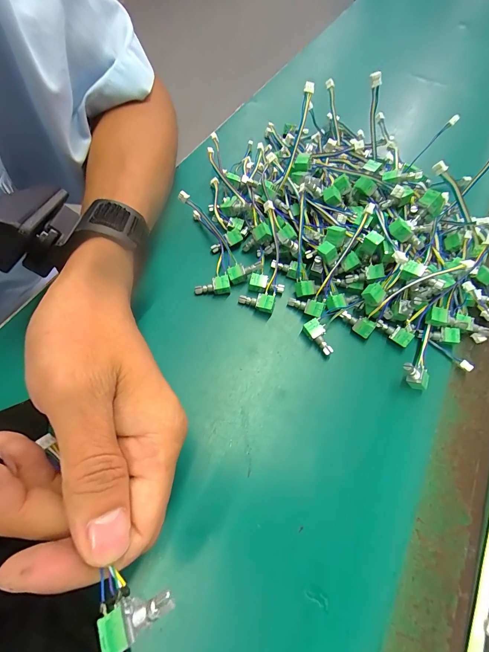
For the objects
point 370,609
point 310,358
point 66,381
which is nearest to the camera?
point 66,381

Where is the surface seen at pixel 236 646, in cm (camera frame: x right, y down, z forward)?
(-0.4, 16.4, 15.2)

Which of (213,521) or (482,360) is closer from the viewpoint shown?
(213,521)

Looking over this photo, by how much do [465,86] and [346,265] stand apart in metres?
0.530

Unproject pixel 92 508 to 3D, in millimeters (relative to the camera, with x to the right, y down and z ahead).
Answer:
(-57, 68, 110)

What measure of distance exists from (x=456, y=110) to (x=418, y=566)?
0.677 metres

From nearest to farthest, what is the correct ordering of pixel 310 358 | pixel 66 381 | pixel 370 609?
pixel 66 381 < pixel 370 609 < pixel 310 358

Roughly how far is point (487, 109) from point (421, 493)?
2.245 ft

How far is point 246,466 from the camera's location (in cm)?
18.7

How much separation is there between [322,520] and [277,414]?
0.065 meters

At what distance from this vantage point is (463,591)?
16.5cm

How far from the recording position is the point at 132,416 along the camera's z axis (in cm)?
12.7

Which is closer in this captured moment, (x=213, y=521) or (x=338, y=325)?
(x=213, y=521)

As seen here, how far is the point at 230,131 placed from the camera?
355mm

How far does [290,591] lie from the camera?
6.37 inches

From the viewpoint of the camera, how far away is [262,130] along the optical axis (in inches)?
13.68

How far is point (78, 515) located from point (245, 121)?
412 millimetres

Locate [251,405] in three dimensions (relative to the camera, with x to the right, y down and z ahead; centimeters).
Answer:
(0.5, 5.4, 20.3)

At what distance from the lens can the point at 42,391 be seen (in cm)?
11.7

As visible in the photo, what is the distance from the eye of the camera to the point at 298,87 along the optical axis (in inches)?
15.09

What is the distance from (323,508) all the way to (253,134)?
0.380m

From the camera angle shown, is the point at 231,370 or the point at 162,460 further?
the point at 231,370

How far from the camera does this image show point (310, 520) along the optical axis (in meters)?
0.174
